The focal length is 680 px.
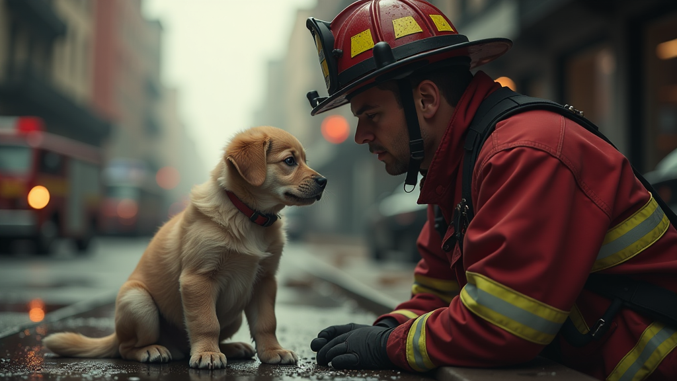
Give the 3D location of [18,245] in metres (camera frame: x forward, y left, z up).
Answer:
(20.81, 9.76, -1.68)

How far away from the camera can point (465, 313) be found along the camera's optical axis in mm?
2488

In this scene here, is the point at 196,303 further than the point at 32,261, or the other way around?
the point at 32,261

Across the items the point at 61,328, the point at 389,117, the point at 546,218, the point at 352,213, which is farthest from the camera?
the point at 352,213

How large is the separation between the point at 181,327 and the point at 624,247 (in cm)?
212

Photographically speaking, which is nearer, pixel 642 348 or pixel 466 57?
pixel 642 348

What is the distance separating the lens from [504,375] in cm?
247

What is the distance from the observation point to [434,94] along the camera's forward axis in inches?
117

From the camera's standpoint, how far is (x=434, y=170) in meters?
2.90

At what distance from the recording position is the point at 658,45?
11.0 metres

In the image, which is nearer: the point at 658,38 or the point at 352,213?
the point at 658,38

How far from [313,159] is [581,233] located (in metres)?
60.0

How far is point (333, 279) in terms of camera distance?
10789 mm

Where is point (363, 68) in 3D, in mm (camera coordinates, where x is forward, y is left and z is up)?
(3027, -113, 540)

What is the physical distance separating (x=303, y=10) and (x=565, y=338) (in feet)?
236

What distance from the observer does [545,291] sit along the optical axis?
7.64ft

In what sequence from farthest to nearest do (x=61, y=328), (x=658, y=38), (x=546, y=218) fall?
(x=658, y=38) > (x=61, y=328) > (x=546, y=218)

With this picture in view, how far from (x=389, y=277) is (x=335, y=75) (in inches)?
297

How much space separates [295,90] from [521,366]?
7193 cm

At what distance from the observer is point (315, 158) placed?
61.8 meters

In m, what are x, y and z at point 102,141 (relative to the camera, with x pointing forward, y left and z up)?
(42.38, 14.66, 3.05)

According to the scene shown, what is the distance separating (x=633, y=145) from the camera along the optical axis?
1137 centimetres

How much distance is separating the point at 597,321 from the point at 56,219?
650 inches
